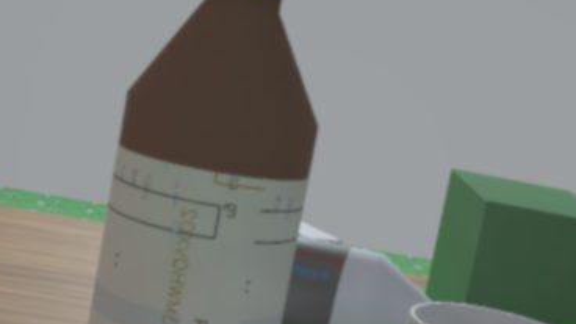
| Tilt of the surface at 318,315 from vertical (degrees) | 9° |
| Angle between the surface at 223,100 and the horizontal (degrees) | 60° |
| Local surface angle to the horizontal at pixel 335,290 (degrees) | 58° |
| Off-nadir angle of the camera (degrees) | 83° |
